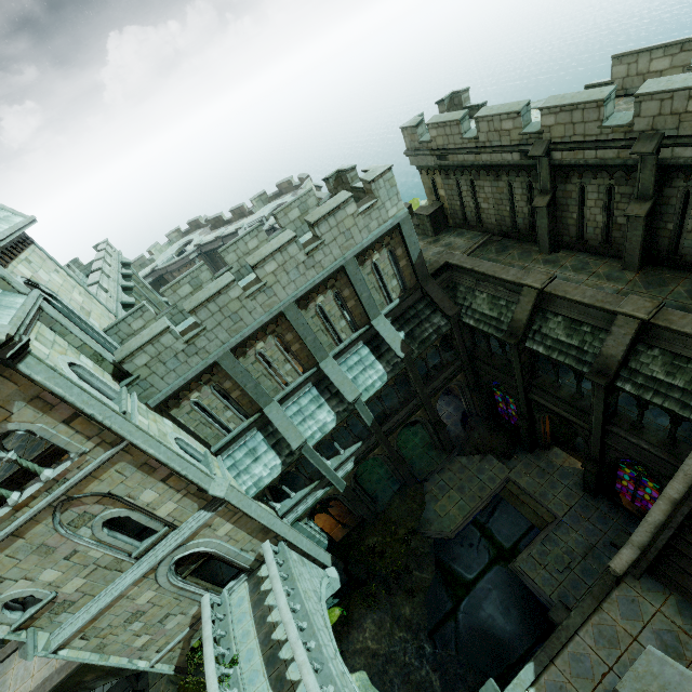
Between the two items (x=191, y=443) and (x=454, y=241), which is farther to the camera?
(x=454, y=241)

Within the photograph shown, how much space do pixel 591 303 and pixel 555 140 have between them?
6.15m

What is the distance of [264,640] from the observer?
43.1 ft

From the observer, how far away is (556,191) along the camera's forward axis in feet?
46.6

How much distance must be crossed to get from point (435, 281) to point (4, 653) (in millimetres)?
29061

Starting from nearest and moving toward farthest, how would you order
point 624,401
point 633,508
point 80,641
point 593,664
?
1. point 593,664
2. point 80,641
3. point 624,401
4. point 633,508

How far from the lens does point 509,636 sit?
15.5m

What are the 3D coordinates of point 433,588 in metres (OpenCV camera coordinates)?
(4.50, 12.55, 17.89)

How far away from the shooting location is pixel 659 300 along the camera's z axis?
470 inches

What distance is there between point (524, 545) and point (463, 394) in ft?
27.4

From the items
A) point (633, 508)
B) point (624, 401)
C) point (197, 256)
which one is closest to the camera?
point (624, 401)

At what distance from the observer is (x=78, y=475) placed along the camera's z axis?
10.2 m

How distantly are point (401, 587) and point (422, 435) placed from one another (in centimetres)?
886

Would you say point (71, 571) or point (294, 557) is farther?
point (294, 557)

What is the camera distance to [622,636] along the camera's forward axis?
32.2 ft

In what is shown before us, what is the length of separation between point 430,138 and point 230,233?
28.9 meters

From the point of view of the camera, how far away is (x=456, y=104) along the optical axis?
1895cm

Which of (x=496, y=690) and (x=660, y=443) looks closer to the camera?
(x=496, y=690)

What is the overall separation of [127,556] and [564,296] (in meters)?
18.5

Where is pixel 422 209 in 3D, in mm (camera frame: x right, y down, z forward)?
(4530, -8129, 20562)

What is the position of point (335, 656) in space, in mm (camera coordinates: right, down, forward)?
(-372, 11252, 12523)

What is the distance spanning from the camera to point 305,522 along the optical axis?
18.5 m

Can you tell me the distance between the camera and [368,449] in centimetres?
1838
